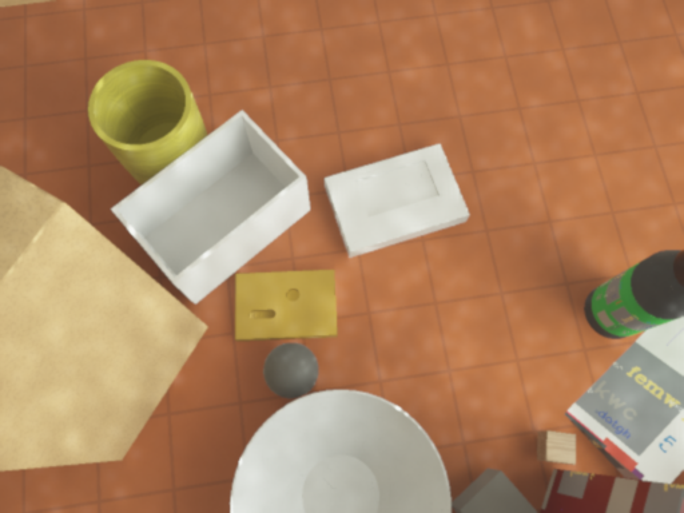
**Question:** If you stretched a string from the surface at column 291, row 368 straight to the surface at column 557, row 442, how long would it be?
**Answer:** 19.3cm

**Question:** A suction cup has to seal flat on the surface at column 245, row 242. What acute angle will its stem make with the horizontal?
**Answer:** 0 deg

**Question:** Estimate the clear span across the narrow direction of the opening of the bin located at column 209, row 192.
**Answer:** 6.7cm

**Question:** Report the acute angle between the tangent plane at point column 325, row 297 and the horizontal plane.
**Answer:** 0 deg

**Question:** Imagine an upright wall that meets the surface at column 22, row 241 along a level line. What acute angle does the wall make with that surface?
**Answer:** 89 deg

